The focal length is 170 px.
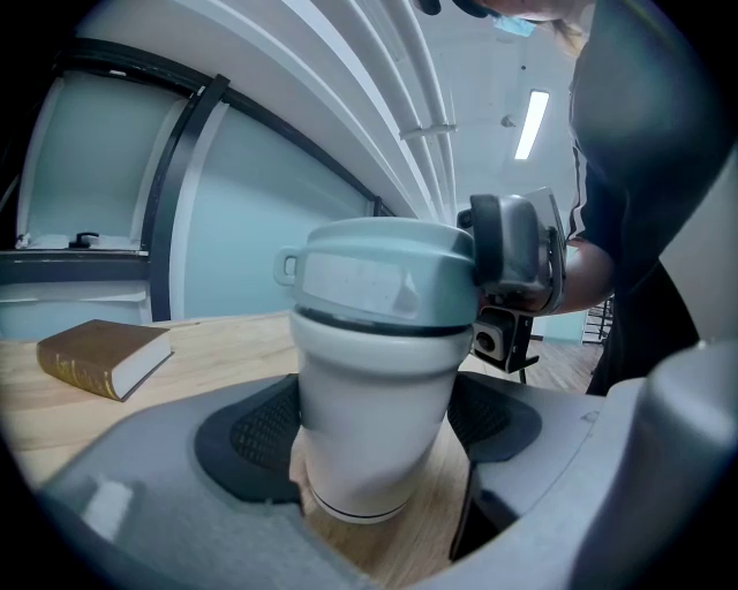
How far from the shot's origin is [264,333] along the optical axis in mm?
396

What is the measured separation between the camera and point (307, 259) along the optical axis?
60 millimetres

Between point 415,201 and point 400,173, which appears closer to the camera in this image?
point 400,173

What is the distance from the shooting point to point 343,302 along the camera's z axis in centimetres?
5.2

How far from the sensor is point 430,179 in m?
1.655

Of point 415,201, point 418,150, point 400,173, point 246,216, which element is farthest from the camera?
point 415,201

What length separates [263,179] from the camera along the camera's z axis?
2.577 ft

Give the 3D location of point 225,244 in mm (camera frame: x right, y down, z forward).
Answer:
(-719, -235, 687)

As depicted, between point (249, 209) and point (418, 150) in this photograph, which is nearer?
point (249, 209)

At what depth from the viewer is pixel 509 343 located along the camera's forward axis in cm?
10.9

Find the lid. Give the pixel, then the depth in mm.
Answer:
(381, 278), 49 mm

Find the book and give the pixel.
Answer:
(104, 356)

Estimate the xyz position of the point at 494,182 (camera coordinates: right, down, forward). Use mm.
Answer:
(2409, -2196, 2707)

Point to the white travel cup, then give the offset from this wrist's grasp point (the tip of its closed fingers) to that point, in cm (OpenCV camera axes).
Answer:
[371, 405], offset (-0.8, -1.6, -5.7)

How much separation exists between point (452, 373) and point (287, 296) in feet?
3.840

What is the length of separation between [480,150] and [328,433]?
3.749 meters

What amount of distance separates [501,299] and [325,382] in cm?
14.1

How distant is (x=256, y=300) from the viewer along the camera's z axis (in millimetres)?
879

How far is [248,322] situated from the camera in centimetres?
45.6

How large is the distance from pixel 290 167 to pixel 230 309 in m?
0.927
